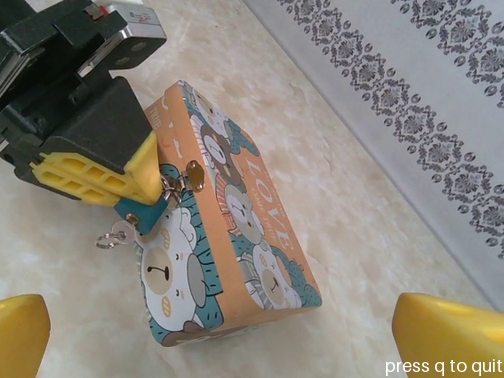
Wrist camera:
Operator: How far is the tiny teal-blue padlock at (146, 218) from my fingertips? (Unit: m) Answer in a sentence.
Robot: The gap is 0.115 m.
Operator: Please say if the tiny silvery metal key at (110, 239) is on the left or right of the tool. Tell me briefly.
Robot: Left, I think.
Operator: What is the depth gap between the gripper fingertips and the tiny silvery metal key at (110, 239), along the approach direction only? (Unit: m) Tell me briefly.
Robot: 0.088 m or so.
